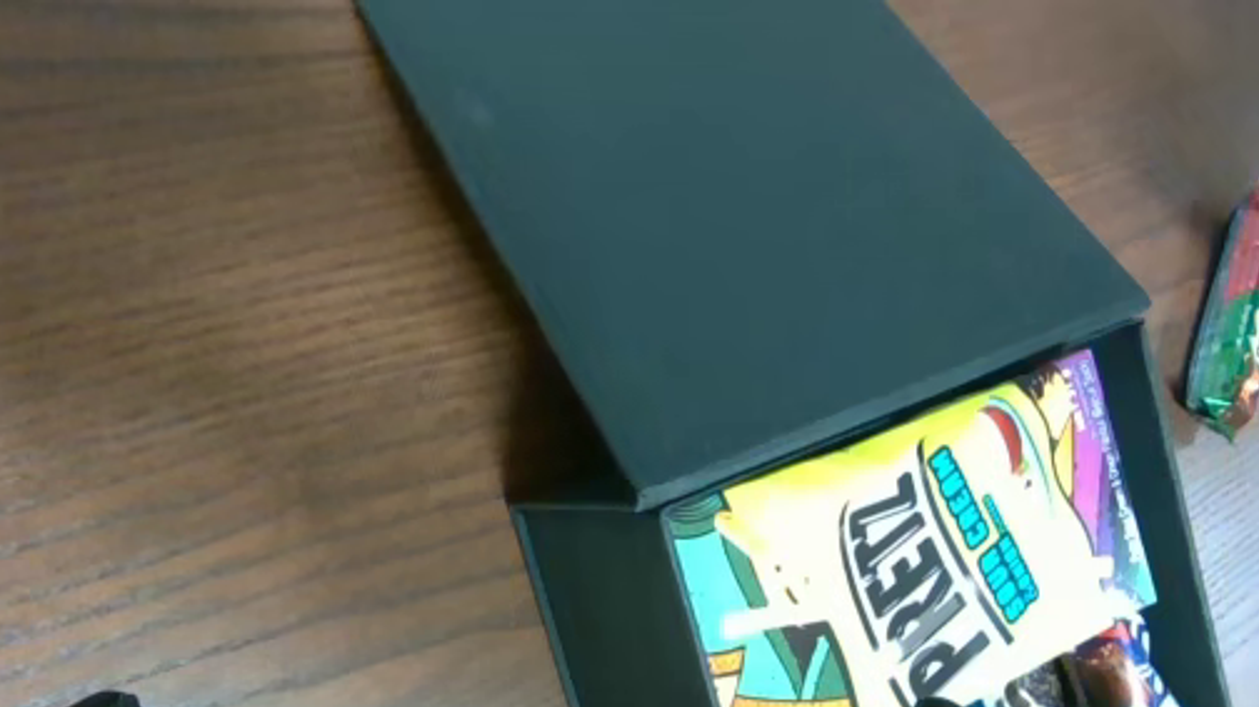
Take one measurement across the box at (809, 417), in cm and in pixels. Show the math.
Actual size ≈ 20.1 cm
Endpoints: (515, 506), (1137, 320)
Apparent size = √((1137 − 515)² + (506 − 320)²) = 649 px
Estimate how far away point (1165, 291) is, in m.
0.394
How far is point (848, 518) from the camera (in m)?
0.199
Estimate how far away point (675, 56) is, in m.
0.255
